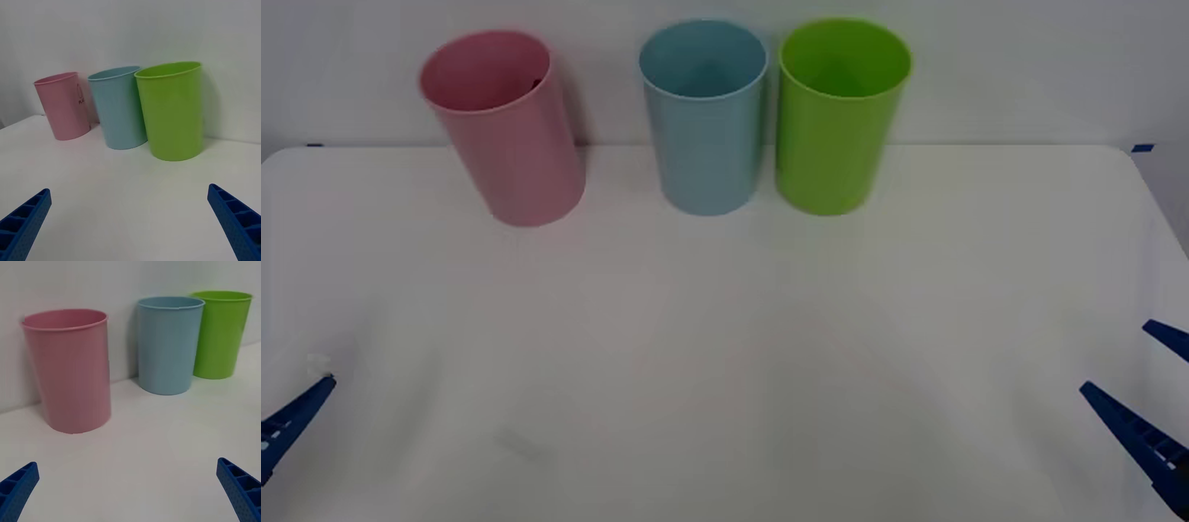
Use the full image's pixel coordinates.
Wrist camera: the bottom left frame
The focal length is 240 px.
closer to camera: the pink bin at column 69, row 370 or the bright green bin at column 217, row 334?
The pink bin, I think.
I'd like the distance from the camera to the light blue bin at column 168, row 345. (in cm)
Depth: 55 centimetres.
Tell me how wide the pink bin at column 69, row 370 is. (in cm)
I'd say 14 centimetres.
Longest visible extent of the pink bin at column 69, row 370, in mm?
It's about 267 millimetres long.
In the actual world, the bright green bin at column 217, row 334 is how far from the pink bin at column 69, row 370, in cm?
41 centimetres
